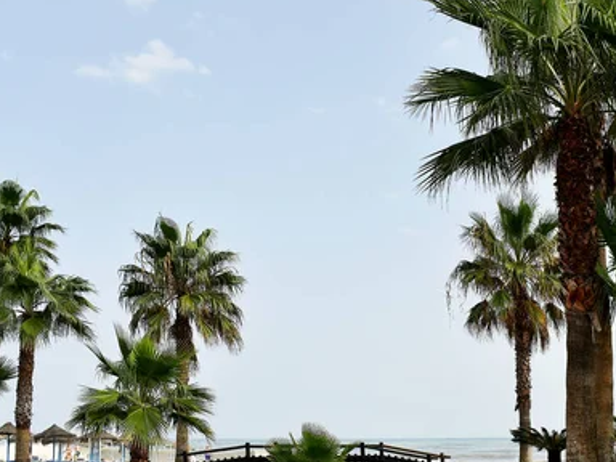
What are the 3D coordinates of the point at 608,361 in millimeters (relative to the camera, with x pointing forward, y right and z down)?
(14232, 4788, 2081)

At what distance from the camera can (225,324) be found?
3253 cm

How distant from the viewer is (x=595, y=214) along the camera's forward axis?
12635 mm

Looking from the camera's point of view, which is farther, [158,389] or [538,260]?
[538,260]

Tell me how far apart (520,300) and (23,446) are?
52.5ft

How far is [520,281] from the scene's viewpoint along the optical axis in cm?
2737

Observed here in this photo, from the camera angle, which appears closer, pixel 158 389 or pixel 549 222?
pixel 158 389

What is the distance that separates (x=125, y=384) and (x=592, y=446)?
11.0 metres

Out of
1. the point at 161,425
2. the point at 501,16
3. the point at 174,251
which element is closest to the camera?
the point at 501,16

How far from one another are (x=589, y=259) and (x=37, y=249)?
24036mm

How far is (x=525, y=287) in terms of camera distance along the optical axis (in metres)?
27.5

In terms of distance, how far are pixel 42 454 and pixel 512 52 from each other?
62.7 m

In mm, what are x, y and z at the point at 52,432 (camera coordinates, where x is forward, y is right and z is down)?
(44101, -12305, 9701)

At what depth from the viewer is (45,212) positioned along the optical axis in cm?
3285

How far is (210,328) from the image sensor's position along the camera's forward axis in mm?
32521

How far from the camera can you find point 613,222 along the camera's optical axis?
40.8 ft

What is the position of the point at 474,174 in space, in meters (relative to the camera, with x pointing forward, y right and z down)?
(14.62, 2.69, -0.92)

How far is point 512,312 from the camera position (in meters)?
27.9

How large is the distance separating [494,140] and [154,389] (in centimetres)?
989

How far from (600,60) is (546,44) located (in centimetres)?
91

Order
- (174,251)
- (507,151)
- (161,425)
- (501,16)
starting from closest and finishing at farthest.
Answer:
1. (501,16)
2. (507,151)
3. (161,425)
4. (174,251)

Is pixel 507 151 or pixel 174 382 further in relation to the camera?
pixel 174 382

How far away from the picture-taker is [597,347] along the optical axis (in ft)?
44.4
